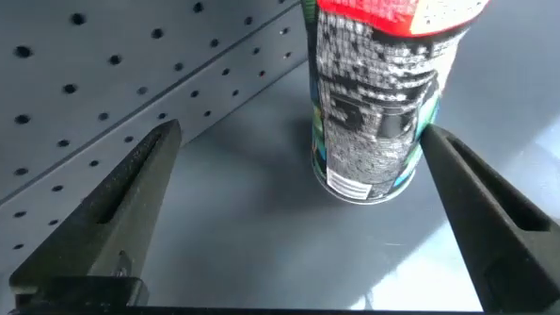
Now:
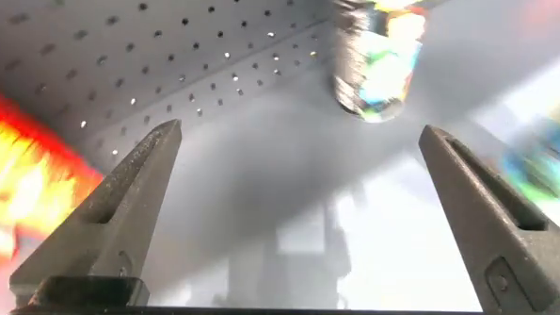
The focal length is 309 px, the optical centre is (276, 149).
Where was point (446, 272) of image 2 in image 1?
out of view
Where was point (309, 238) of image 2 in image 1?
out of view
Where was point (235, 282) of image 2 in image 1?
out of view
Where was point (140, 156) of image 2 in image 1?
on the gripper
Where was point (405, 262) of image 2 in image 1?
out of view
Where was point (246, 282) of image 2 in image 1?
out of view
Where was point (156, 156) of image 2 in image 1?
on the gripper
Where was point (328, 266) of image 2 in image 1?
out of view
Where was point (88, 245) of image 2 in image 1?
on the gripper
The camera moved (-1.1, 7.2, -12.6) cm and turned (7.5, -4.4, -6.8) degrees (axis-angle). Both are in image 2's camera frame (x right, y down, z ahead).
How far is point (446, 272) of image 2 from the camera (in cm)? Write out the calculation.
In image 1: out of view, so can't triangulate
Estimated depth ~ 22.0 cm
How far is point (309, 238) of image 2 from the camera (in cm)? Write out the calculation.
In image 1: out of view, so can't triangulate
Estimated depth ~ 23.9 cm
